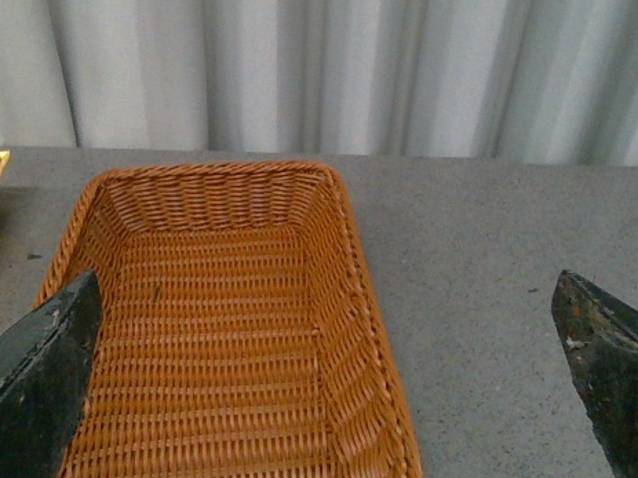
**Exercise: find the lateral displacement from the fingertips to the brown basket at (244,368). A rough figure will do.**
3 centimeters left

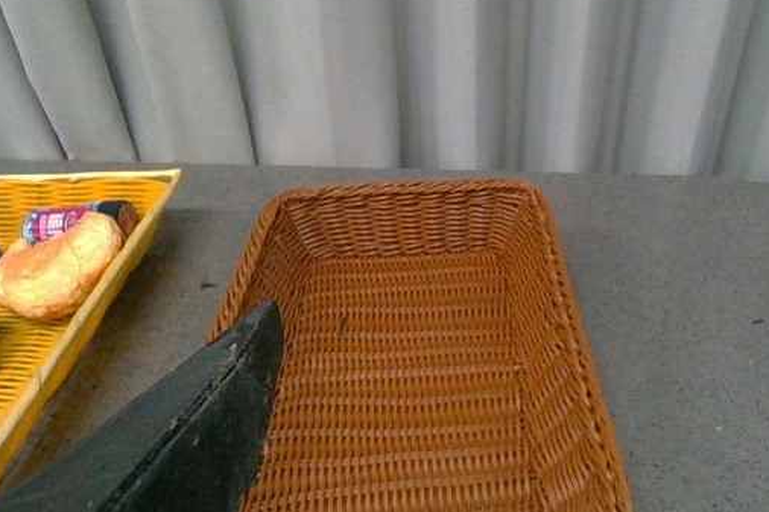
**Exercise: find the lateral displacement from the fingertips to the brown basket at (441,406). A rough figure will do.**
3 centimeters left

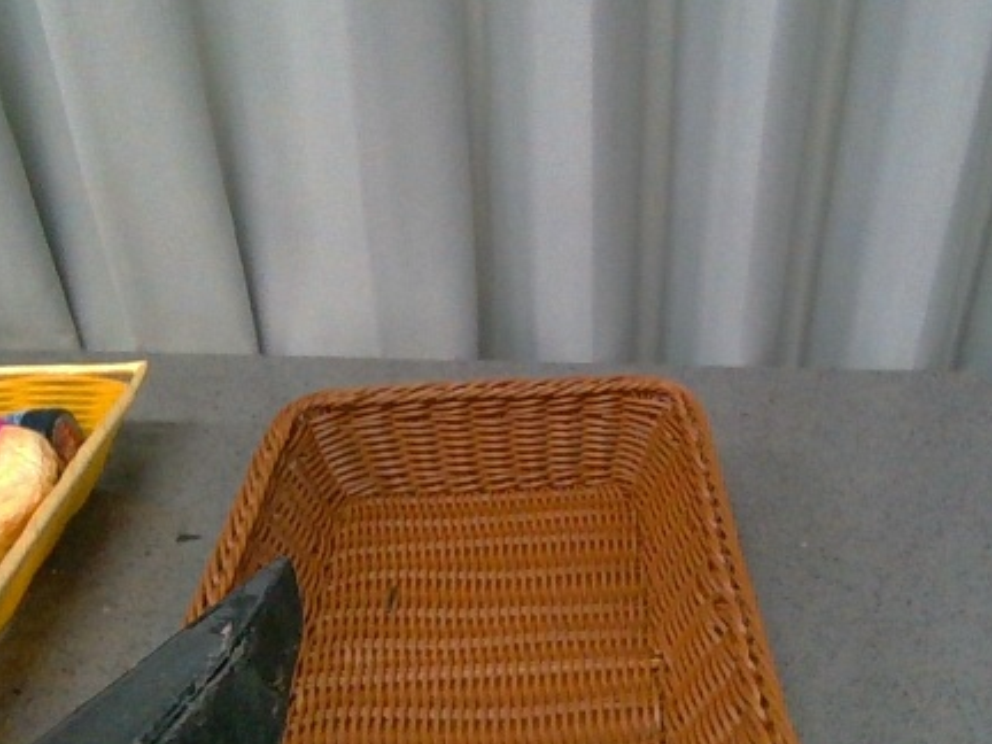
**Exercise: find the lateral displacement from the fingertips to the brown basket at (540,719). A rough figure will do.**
3 centimeters left

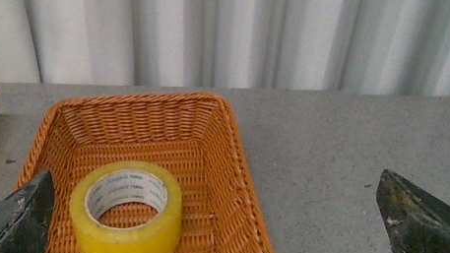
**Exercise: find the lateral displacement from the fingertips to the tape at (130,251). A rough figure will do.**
5 centimeters left

